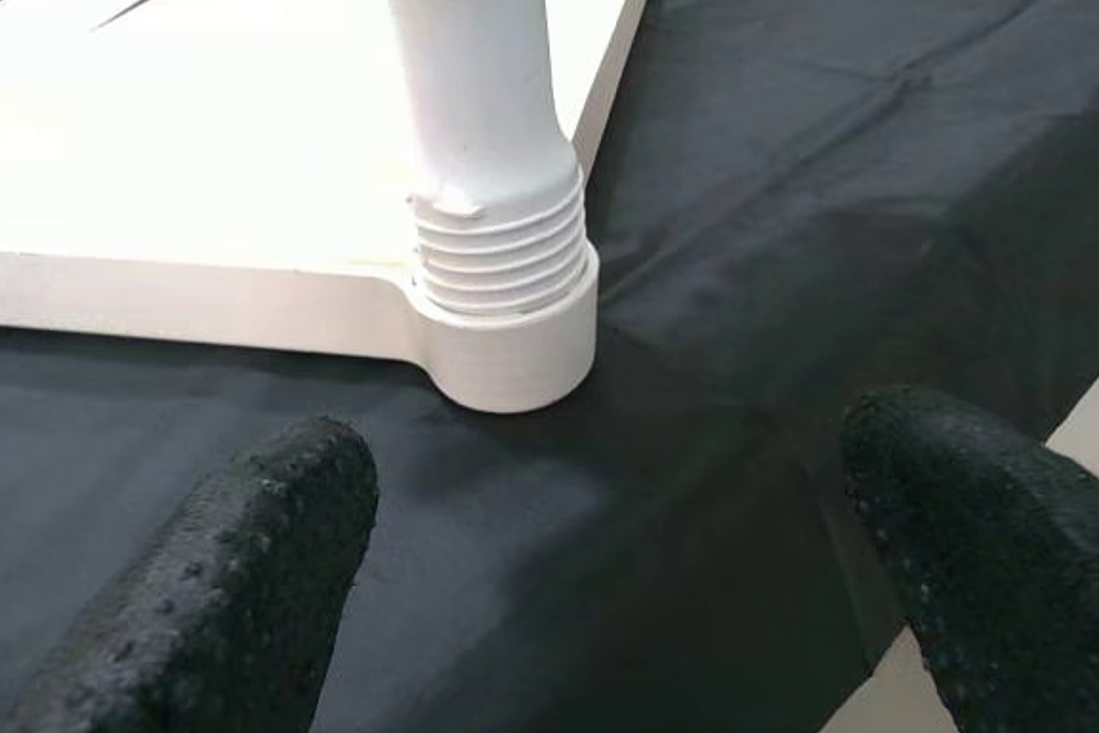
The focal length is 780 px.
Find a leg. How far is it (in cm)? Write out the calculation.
Position in the image: (500, 251)
Endpoints: (416, 172), (578, 155)
Apparent size = √((578 − 416)² + (172 − 155)²) = 163 px
Physical size ≈ 4.2 cm
Depth = focal length × physical size / apparent size = 780 × 4.2 / 163 = 20.1 cm
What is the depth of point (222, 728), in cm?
6.2
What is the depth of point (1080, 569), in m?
0.06
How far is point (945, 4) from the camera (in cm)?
48.3
